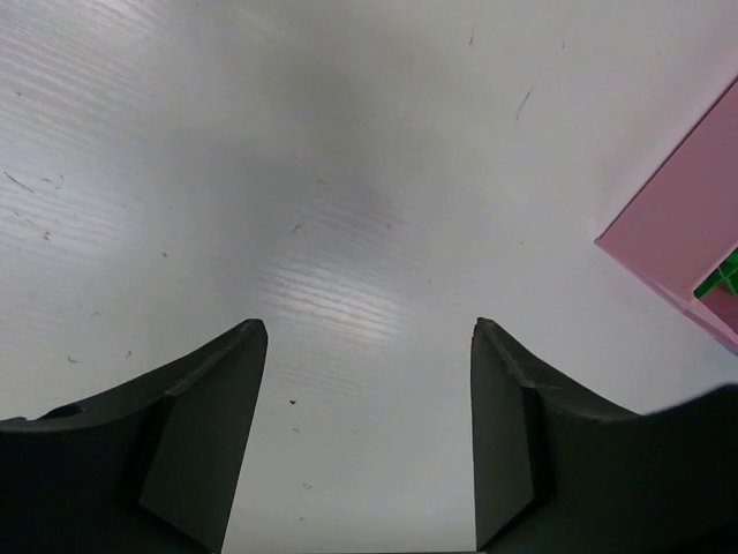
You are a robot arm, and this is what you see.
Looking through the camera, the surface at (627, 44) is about nine inches away.
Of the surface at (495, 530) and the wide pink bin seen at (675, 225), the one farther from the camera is the wide pink bin seen at (675, 225).
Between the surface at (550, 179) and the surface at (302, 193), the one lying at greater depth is the surface at (550, 179).
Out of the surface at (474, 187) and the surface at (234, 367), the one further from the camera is the surface at (474, 187).
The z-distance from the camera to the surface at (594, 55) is nine inches.
